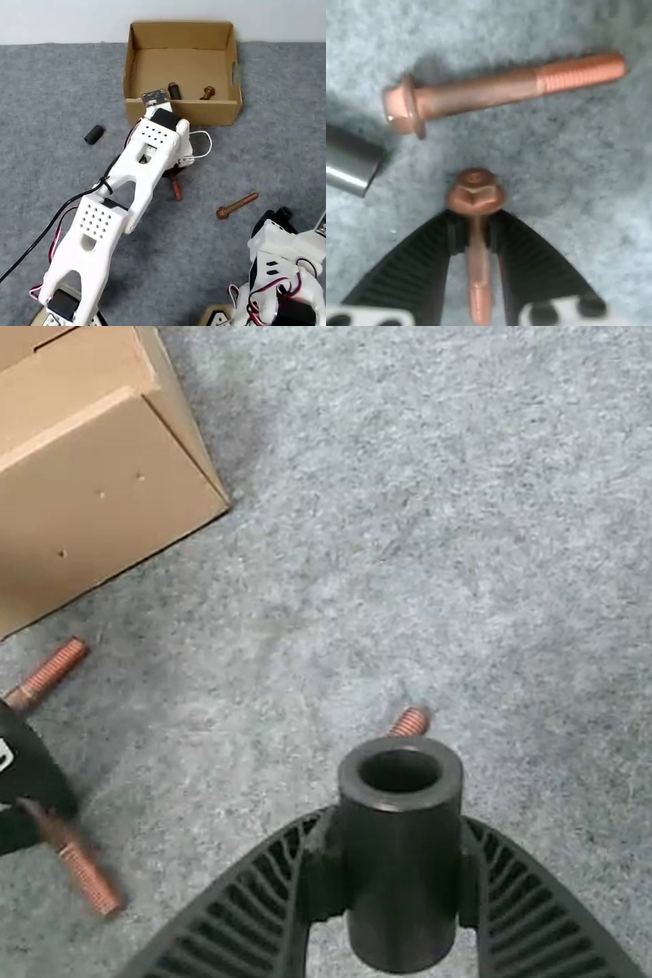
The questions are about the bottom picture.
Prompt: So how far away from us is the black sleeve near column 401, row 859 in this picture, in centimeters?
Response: 11.4 cm.

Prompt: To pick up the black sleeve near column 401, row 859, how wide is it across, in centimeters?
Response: 2.1 cm.

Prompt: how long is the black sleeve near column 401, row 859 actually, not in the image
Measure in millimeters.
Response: 41 mm.

